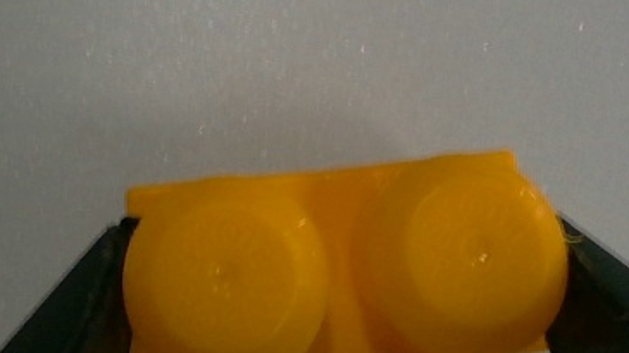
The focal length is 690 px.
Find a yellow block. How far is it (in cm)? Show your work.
Position in the image: (276, 279)
Opposite edges: (124, 293), (566, 250)
Span in the image = √((566 - 124)² + (293 - 250)²) = 444 px
True span ≈ 5.6 cm
Distance from the camera = focal length · true span / span in the image = 690 · 5.6 / 444 = 8.7 cm
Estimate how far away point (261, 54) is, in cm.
15.6
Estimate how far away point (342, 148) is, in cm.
14.9
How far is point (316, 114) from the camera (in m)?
0.15
